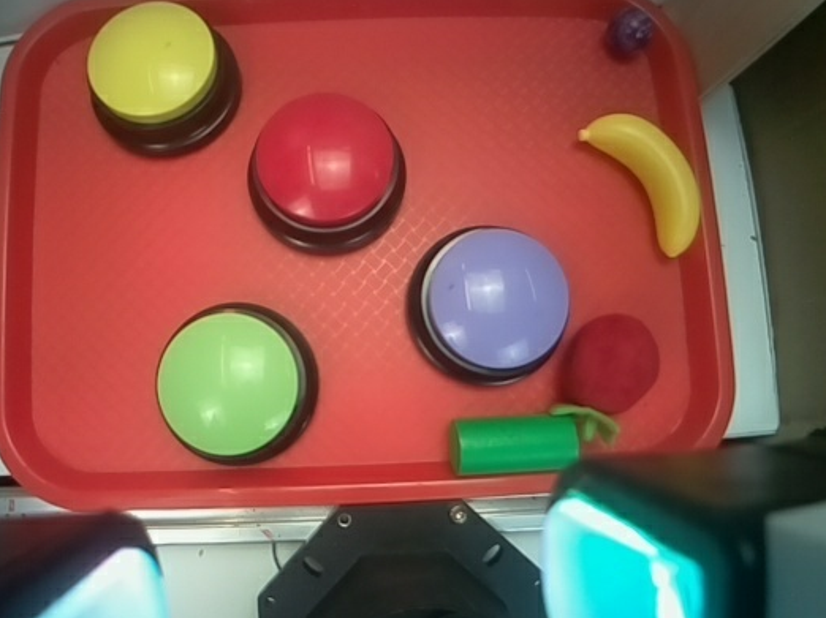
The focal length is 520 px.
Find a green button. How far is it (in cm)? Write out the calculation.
Pixel: (230, 384)
Edge pixels: (170, 343), (285, 425)
Size in the image = sqrt((285 - 170)^2 + (425 - 343)^2) = 141 px
Actual size ≈ 7.9 cm
Distance = focal length * actual size / size in the image = 520 * 7.9 / 141 = 29.1 cm
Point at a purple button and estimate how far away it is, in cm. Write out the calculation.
Pixel: (497, 301)
Edge pixels: (495, 228), (495, 381)
Size in the image = 381 - 228 = 153 px
Actual size ≈ 9.1 cm
Distance = focal length * actual size / size in the image = 520 * 9.1 / 153 = 30.9 cm
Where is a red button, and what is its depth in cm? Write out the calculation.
Pixel: (328, 162)
Edge pixels: (325, 94), (325, 229)
Size in the image = 229 - 94 = 135 px
Actual size ≈ 8.3 cm
Distance = focal length * actual size / size in the image = 520 * 8.3 / 135 = 32.0 cm
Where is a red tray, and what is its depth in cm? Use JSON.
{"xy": [71, 427], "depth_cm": 33.0}
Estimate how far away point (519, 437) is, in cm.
30.3
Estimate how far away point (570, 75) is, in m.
0.352
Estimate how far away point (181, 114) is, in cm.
32.0
